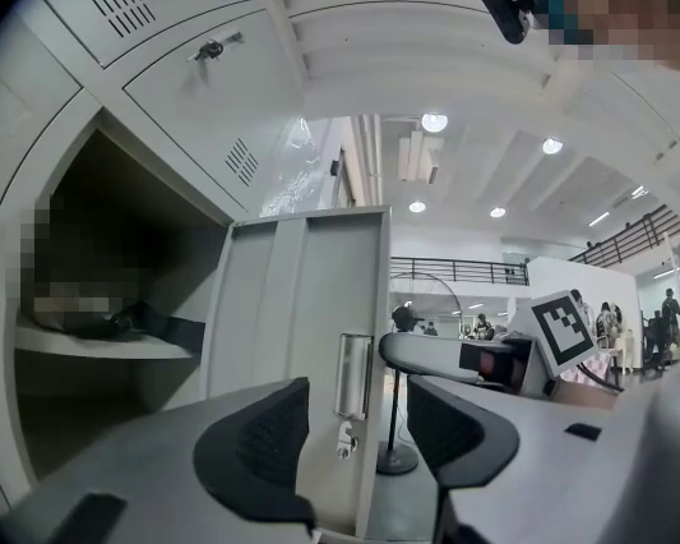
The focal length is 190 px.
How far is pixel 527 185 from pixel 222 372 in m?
5.786

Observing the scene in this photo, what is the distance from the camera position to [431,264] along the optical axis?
19.160ft

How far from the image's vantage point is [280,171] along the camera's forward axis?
427 millimetres

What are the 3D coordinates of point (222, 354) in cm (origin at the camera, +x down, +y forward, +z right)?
(11.5, 24.1, -16.8)

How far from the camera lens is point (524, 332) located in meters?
0.107

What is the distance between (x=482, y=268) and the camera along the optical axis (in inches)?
206.15

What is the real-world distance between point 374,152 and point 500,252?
4879mm

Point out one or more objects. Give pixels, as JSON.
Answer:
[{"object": "door handle", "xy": [354, 374]}]

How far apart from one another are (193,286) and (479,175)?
17.797ft

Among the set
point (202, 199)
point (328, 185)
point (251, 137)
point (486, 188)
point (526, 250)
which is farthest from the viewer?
point (526, 250)

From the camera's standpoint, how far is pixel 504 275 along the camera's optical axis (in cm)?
496.4

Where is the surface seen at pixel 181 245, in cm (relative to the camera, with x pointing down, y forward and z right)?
(-5.4, 33.0, -31.5)

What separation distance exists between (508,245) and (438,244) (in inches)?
90.99

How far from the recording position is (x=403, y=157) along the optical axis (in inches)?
167.70

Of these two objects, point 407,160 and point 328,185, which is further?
point 407,160

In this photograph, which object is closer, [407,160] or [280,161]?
[280,161]

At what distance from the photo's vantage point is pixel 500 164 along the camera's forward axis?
10.154 feet

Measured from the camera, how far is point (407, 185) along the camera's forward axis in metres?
4.916
